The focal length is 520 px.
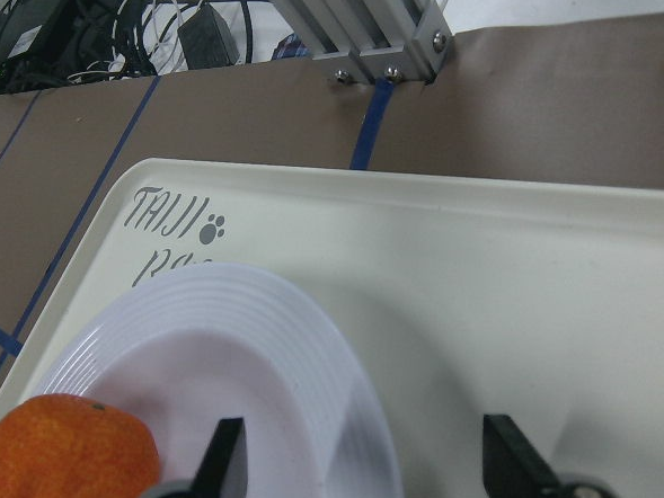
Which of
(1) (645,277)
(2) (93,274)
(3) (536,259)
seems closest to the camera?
(1) (645,277)

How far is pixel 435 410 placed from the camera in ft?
0.606

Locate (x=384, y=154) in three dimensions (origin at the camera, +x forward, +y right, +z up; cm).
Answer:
(25.1, 2.6, 4.5)

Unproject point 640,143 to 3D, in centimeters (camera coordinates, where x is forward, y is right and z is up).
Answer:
(18.6, 11.0, 3.8)

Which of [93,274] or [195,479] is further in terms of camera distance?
[93,274]

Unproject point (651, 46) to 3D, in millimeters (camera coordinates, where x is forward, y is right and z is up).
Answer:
(200, 123, 78)

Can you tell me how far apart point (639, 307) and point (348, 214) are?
4.96 inches

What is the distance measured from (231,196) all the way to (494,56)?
15.7cm

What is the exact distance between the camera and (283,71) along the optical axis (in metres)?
0.328

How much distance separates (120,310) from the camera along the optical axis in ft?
0.817

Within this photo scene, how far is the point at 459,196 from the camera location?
21.4 centimetres

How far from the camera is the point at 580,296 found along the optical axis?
175mm

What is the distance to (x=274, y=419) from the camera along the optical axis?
0.658ft

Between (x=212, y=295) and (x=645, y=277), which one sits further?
(x=212, y=295)

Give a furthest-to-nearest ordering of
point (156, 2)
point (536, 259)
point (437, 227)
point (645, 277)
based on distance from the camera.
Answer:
point (156, 2), point (437, 227), point (536, 259), point (645, 277)

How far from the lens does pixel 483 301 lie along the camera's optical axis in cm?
19.3

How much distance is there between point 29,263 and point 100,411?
0.845ft

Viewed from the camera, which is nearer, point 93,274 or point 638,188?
point 638,188

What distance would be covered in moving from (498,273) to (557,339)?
32 mm

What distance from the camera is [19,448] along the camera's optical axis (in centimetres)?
18.2

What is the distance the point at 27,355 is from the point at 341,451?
25.3cm

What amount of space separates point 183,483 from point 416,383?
100 mm

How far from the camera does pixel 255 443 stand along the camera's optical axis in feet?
0.670
